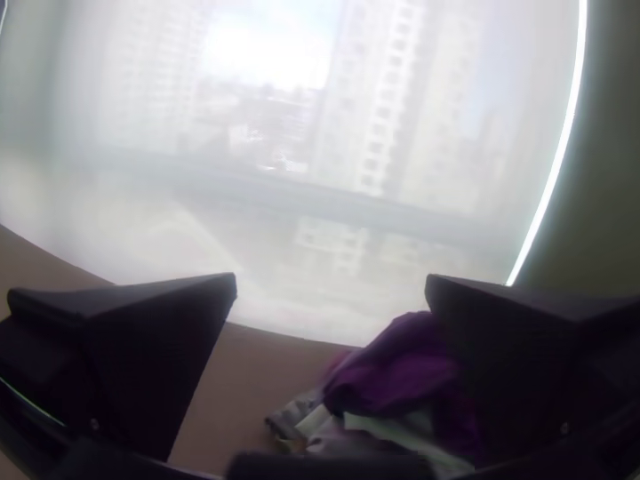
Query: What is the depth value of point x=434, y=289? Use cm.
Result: 10.3 centimetres
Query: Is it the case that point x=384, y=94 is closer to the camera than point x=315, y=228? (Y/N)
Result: Y
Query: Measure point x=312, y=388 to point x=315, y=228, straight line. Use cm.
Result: 34.2 centimetres
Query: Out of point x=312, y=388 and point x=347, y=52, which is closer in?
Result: Point x=312, y=388
